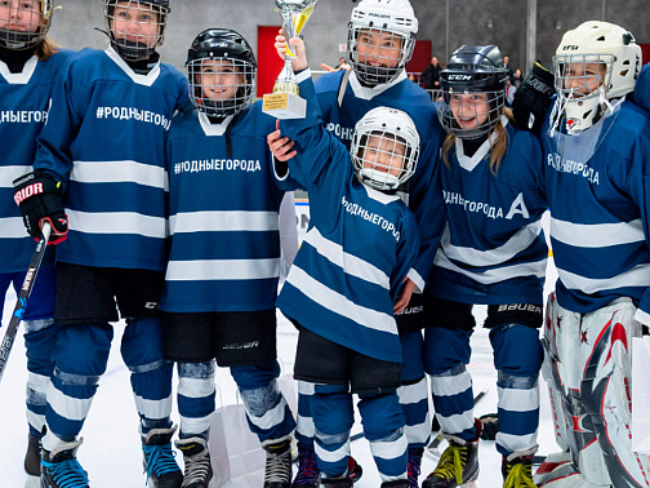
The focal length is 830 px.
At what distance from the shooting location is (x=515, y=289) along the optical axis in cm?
263

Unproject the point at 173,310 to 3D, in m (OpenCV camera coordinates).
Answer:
(-0.47, 0.20, 2.59)

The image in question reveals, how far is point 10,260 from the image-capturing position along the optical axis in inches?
106

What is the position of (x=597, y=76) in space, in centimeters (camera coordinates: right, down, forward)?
(76, -47, 229)

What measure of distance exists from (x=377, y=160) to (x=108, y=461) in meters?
1.55

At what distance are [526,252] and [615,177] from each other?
0.50m

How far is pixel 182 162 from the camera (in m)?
2.63

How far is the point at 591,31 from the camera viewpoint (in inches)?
91.4

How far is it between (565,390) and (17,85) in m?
1.95

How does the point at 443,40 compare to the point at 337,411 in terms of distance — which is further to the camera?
the point at 443,40

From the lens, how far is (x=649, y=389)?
205 cm

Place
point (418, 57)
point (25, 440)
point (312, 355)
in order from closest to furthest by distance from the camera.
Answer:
point (312, 355), point (25, 440), point (418, 57)

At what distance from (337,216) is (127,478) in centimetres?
126

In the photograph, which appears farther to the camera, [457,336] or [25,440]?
[25,440]

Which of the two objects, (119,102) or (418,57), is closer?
(119,102)

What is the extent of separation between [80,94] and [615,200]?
5.43ft

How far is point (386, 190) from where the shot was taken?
95.6 inches

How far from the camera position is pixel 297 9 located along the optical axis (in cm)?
229

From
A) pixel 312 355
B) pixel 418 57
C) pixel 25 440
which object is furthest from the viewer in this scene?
pixel 418 57

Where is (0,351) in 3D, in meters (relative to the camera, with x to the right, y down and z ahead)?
(-1.03, 0.34, 2.69)

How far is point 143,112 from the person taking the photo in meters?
2.64

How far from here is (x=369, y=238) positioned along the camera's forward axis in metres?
2.38

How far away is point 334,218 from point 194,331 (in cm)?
59
